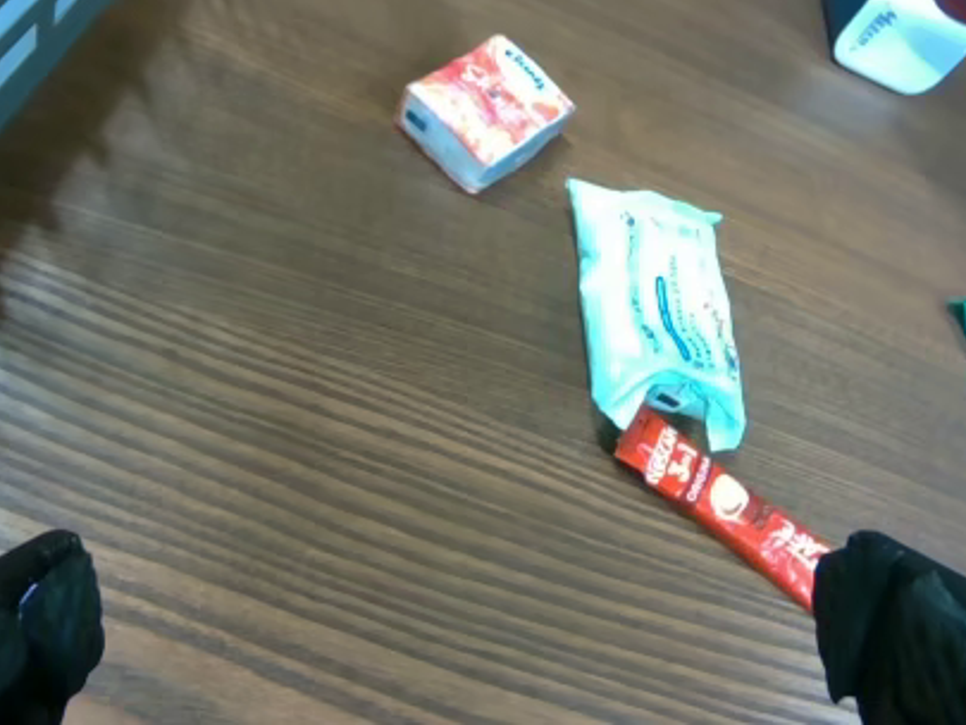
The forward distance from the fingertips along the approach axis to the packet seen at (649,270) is 236 mm.
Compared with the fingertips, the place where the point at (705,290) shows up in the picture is higher.
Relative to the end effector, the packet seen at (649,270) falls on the right.
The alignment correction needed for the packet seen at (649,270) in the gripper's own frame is 78 mm to the right and 65 mm down.
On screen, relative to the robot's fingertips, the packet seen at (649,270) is higher.
